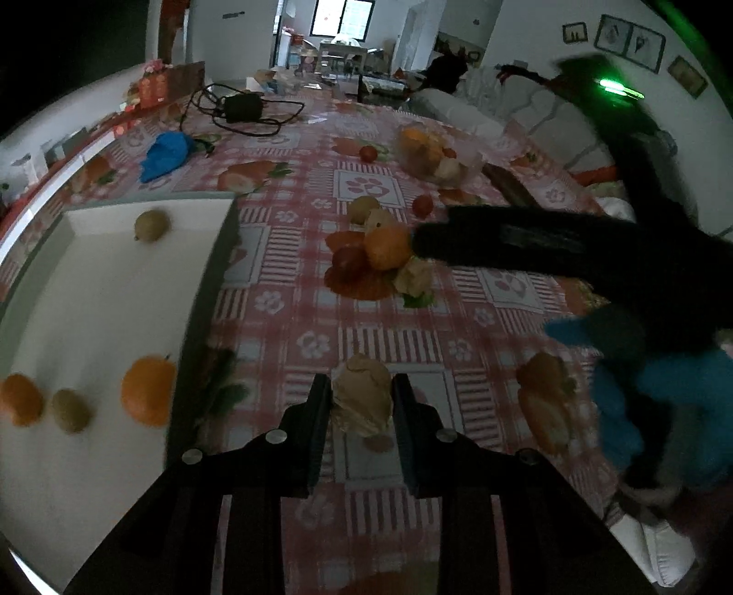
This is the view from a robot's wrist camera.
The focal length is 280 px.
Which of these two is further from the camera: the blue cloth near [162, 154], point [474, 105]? point [474, 105]
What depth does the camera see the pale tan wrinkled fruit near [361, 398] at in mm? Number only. 103
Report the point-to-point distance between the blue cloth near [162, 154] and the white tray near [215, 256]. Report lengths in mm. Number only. 262
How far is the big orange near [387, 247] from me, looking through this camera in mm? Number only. 183
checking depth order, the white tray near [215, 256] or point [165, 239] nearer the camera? white tray near [215, 256]
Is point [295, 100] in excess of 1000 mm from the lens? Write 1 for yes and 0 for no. 0
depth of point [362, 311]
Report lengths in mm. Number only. 185
